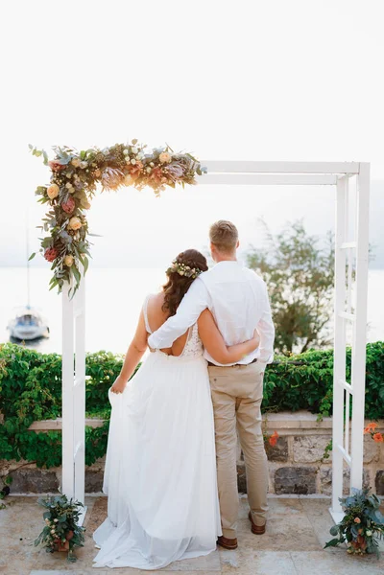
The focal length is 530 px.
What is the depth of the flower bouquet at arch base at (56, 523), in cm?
283.2
